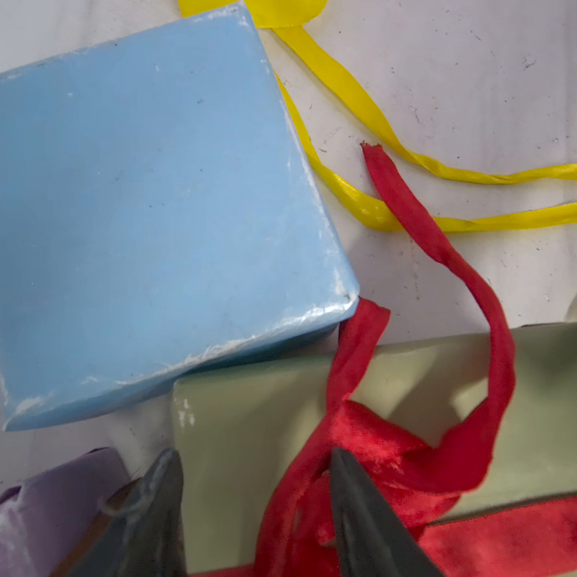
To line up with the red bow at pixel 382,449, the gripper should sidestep right.
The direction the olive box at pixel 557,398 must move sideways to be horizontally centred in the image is left.
